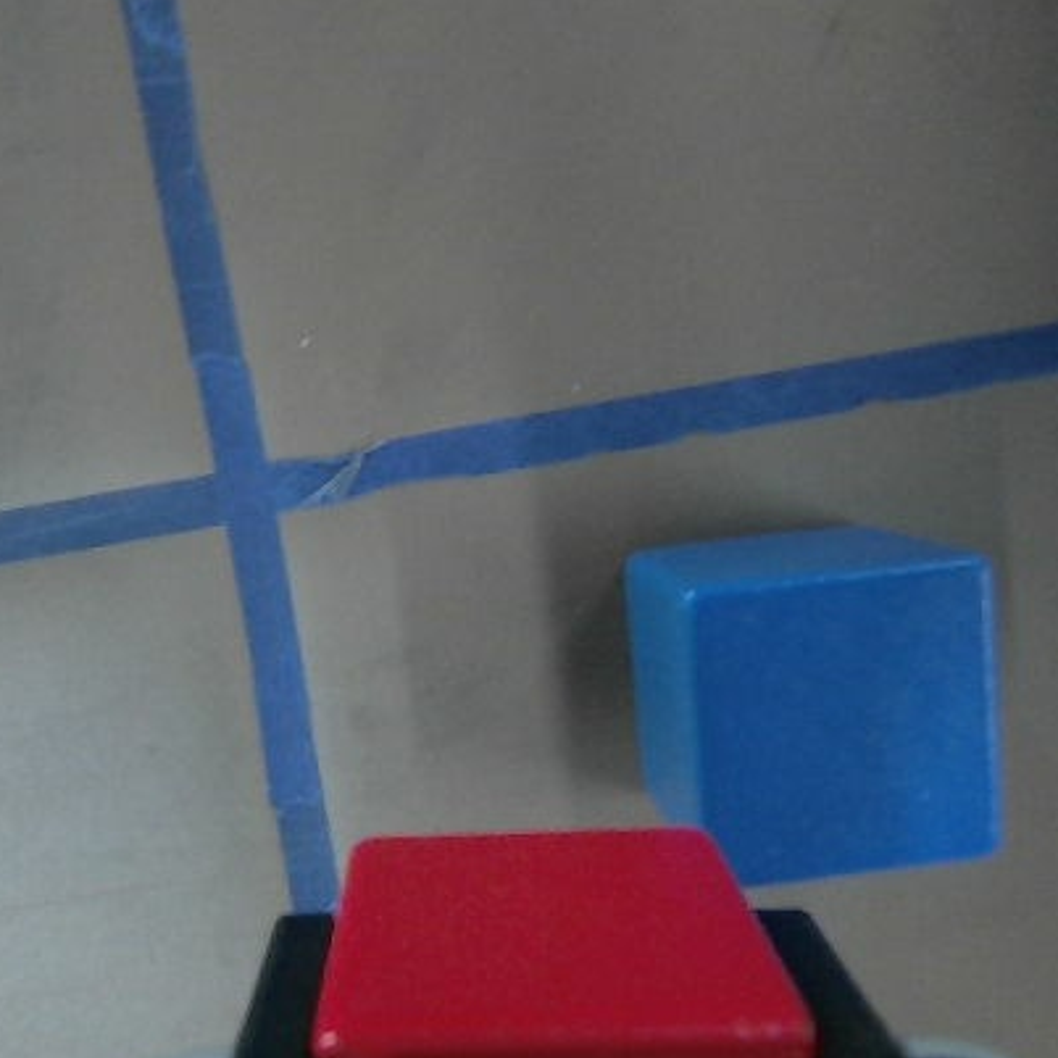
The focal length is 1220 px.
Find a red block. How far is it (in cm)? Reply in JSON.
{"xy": [561, 969], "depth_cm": 12.7}
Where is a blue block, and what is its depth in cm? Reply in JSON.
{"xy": [817, 696], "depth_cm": 19.2}
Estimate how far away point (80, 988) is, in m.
0.244
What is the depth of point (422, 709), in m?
0.240
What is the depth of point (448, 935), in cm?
13.4
